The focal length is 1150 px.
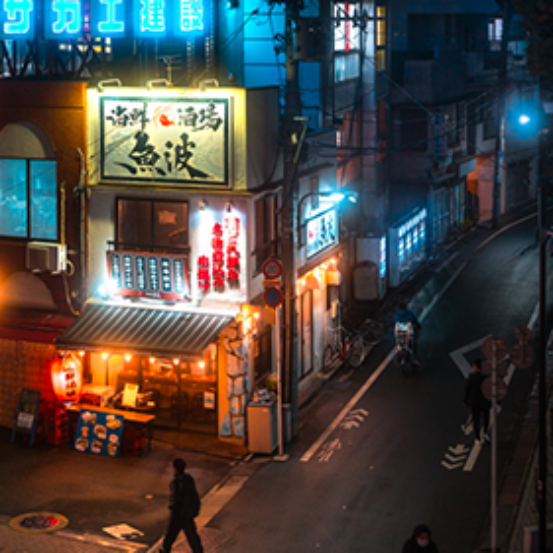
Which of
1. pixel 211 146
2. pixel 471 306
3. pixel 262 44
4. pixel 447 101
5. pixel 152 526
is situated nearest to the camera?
pixel 152 526

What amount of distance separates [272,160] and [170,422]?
6276mm

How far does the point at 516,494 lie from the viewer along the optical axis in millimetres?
21830

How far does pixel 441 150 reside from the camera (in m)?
45.3

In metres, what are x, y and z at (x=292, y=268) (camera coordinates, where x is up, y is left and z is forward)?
(0.19, -0.34, 25.94)

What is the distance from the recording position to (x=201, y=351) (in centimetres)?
2338

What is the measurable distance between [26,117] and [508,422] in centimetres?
1285

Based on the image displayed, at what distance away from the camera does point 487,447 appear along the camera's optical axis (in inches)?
975

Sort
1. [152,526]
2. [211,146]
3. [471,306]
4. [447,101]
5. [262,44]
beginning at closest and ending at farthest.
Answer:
[152,526]
[211,146]
[262,44]
[471,306]
[447,101]

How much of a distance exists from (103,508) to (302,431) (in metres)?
6.03

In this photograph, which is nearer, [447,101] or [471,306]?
[471,306]

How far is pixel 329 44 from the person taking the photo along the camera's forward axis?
104 ft

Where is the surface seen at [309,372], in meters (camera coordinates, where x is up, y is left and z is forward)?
(-2.39, -0.82, 29.49)

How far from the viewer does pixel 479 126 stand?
52265 mm

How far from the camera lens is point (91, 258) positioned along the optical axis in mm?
25585

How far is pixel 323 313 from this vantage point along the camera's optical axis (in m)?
30.8

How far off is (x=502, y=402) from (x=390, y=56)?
1719 centimetres

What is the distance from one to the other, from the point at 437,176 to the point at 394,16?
6.43m

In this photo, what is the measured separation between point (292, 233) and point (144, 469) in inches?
239

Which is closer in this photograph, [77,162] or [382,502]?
[382,502]

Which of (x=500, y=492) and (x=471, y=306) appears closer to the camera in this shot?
(x=500, y=492)

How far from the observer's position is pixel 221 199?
24252mm

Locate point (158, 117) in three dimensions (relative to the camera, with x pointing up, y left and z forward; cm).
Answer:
(342, 252, 2445)
